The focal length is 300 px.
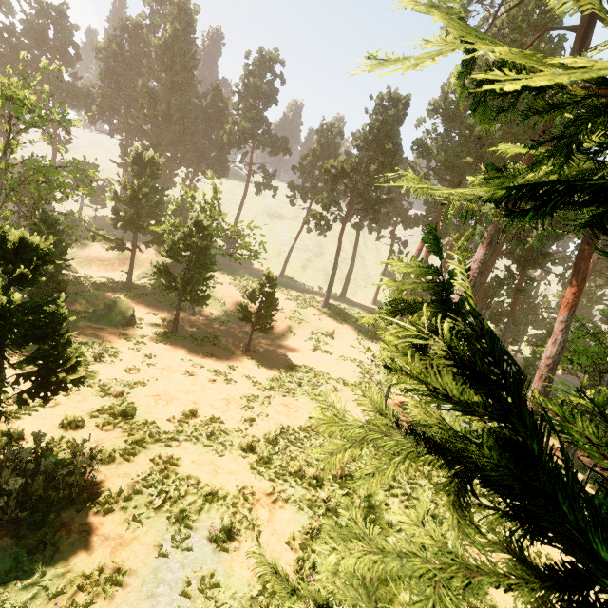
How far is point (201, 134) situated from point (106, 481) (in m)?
49.2

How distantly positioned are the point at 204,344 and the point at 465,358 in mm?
21538

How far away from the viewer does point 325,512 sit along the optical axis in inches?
360

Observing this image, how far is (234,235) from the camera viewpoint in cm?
2814

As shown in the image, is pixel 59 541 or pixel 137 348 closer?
pixel 59 541

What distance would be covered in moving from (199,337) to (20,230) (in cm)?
1594

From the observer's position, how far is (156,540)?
6977 millimetres

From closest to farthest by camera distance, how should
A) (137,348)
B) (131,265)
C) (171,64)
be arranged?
(137,348) → (131,265) → (171,64)

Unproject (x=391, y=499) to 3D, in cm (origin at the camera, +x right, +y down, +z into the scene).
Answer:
(294, 652, 1016)

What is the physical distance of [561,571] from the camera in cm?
133

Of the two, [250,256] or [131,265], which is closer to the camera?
[250,256]

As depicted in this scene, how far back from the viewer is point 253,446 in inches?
435

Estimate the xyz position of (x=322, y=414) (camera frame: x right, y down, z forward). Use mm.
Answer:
(120, 718, 1973)

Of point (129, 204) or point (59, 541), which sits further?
point (129, 204)

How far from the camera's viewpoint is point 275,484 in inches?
384

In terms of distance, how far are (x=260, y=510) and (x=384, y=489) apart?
181 inches

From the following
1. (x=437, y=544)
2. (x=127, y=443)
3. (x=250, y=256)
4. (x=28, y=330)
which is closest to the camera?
(x=437, y=544)

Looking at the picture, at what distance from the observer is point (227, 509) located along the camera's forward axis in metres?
8.28

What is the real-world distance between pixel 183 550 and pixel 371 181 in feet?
109

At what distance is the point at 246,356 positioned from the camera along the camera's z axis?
21.2 meters

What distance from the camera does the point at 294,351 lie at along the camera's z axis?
25250mm

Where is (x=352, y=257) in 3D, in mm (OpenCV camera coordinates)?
(7484, -7048, 46500)

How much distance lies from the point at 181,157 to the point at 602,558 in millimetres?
52555
